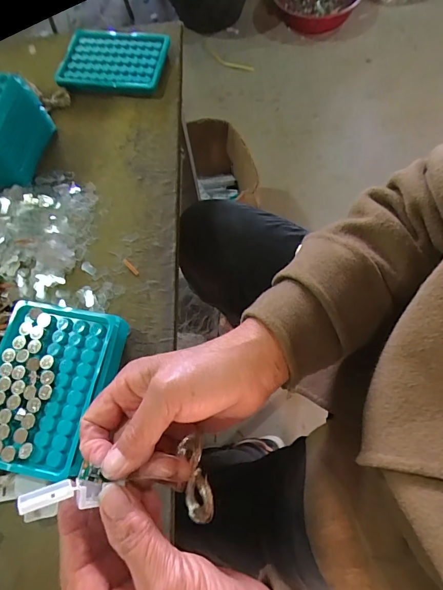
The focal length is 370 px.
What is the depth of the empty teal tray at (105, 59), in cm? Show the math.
Opposite edges: (63, 58), (165, 66)
Real span: about 13.0 cm
Span in the image = sqrt((165 - 63)^2 + (66 - 58)^2) = 102 px
Distance = focal length * real span / span in the image = 370 * 13.0 / 102 = 47.2 cm
